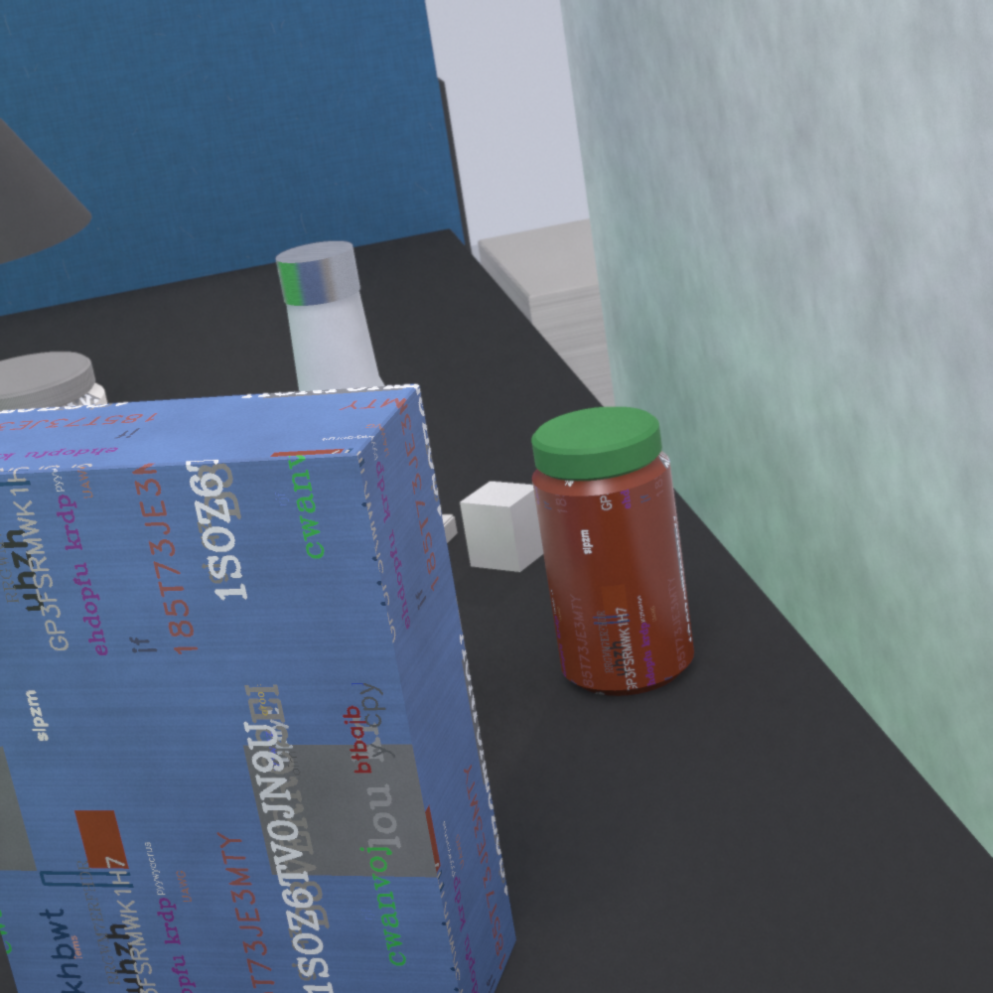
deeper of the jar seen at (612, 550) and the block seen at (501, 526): The block.
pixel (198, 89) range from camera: 170.3 cm.
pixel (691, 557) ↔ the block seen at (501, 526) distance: 10.0 cm.
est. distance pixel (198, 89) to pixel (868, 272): 80.4 cm.
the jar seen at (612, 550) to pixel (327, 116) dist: 99.7 cm.
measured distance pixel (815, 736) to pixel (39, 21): 113.1 cm.
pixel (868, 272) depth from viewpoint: 110.1 cm.
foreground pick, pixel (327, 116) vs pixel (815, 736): Pixel (815, 736).
